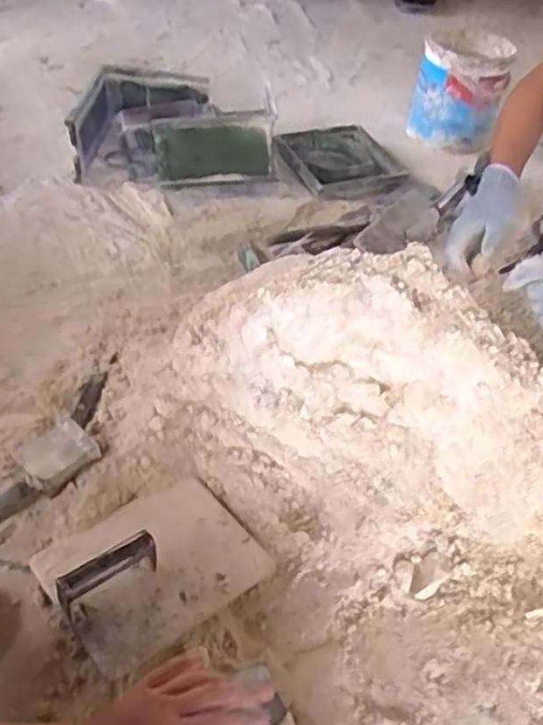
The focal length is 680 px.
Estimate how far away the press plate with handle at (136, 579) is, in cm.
70.1
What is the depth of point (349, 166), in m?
1.27
